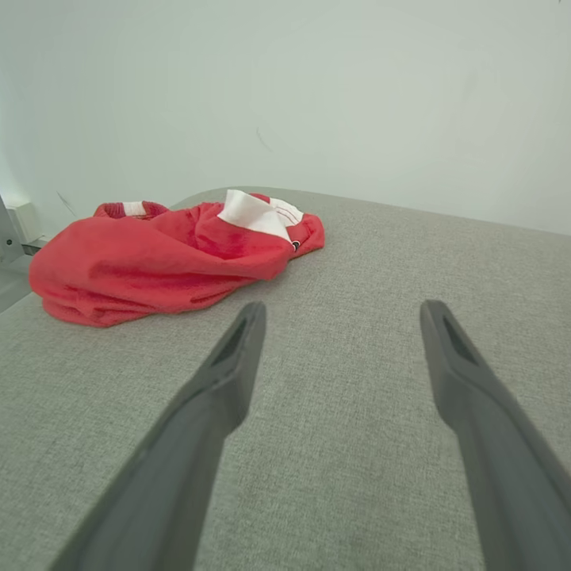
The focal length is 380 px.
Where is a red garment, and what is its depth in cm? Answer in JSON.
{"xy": [142, 260], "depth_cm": 24.3}
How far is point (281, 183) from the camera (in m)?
0.656
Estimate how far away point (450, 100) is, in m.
0.537
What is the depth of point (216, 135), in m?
0.638
